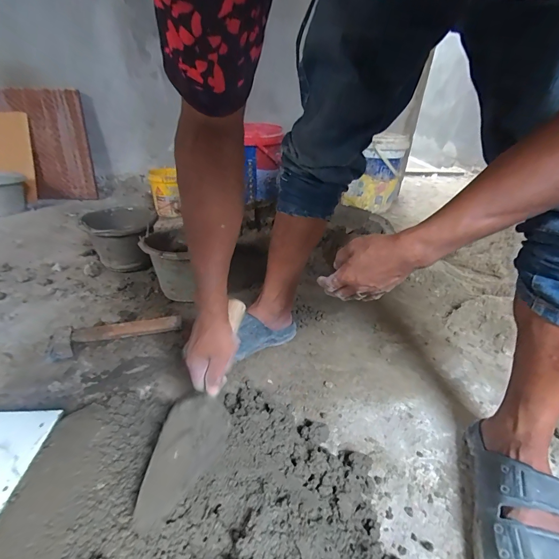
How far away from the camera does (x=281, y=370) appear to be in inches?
24.67

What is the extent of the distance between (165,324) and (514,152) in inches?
26.76

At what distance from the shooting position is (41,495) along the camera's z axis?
37.1 centimetres

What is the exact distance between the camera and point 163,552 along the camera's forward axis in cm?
32.6

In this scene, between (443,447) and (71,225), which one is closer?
(443,447)

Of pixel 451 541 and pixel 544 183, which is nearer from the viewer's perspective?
pixel 544 183

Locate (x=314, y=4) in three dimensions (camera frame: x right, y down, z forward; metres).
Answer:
(0.050, -0.397, 0.459)

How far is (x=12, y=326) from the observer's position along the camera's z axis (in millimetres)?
704

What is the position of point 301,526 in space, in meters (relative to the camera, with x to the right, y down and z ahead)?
(0.026, 0.291, 0.348)

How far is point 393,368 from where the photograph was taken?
64.9 cm

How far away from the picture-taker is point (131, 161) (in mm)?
1734

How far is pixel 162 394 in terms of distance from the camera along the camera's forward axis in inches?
22.13

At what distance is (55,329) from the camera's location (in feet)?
2.223

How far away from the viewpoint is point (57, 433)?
0.445 metres

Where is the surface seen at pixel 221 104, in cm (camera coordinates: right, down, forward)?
(-5.6, -16.6, 29.7)

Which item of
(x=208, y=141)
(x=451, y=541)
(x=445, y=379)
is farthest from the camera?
(x=445, y=379)

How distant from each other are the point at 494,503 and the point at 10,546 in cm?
57.5

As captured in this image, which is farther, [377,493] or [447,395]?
[447,395]

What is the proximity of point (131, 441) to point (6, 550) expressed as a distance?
15.8 centimetres

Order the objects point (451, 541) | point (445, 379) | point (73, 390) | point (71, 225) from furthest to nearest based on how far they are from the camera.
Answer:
point (71, 225) > point (445, 379) > point (73, 390) > point (451, 541)

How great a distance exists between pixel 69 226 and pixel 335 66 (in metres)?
1.307

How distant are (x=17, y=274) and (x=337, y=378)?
38.51 inches

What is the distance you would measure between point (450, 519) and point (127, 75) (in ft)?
6.720
